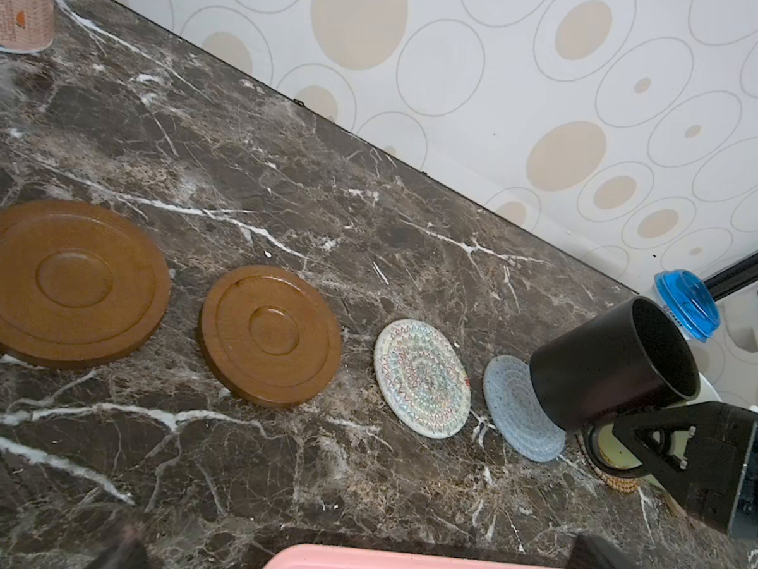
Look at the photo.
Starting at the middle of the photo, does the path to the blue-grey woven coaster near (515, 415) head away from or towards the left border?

away from

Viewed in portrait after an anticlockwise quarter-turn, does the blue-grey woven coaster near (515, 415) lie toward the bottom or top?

top

